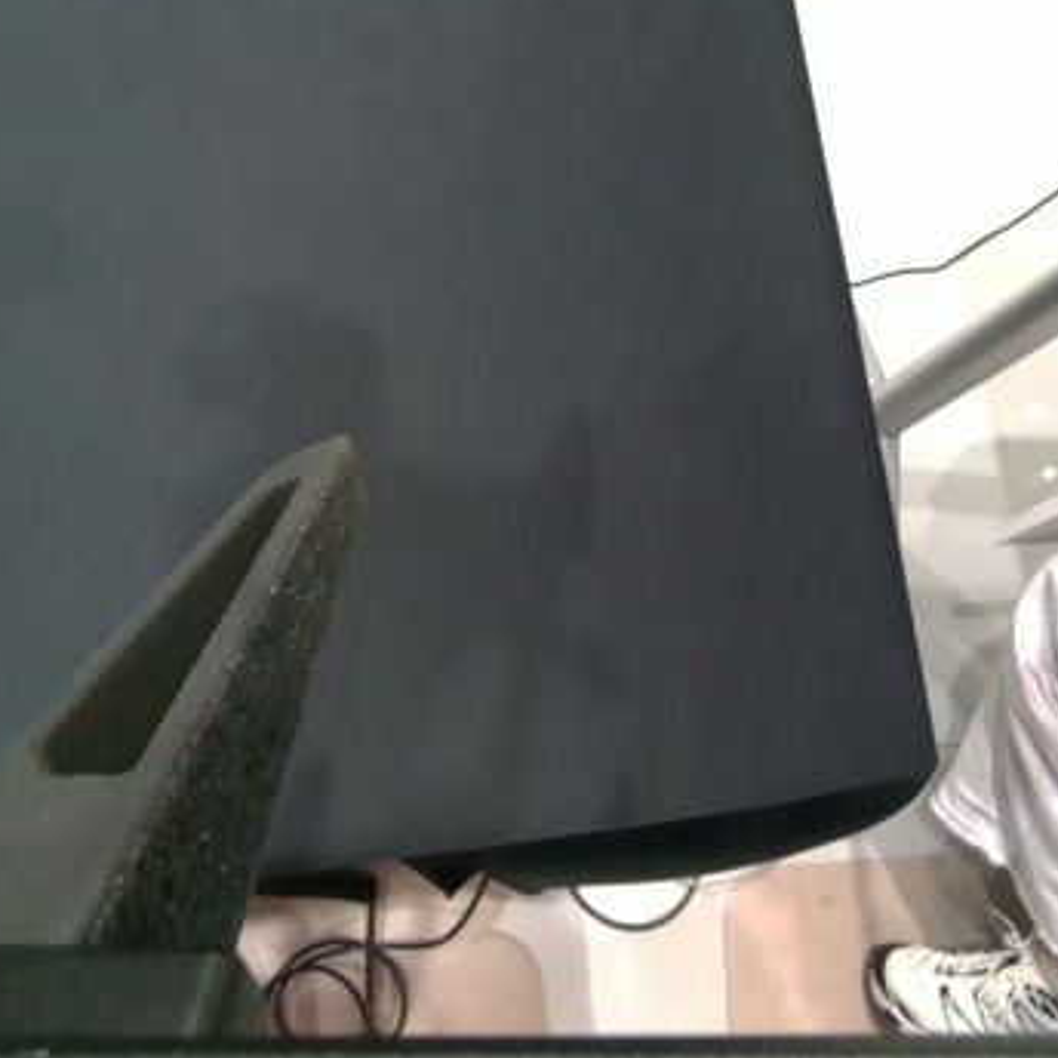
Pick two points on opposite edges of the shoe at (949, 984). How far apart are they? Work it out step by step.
True span ≈ 18.3 cm
Opposite edges: (868, 984), (1044, 984)
Span in the image = 1044 - 868 = 176 px
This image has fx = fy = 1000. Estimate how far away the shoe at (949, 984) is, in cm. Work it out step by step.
Depth = focal length · true span / span in the image = 1000 · 18.3 / 176 = 104.0 cm
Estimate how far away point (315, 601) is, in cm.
10.7
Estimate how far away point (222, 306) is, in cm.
34.2
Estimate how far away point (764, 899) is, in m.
1.071
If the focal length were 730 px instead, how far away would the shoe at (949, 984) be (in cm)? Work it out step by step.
Depth = focal length · true span / span in the image = 730 · 18.3 / 176 = 75.9 cm
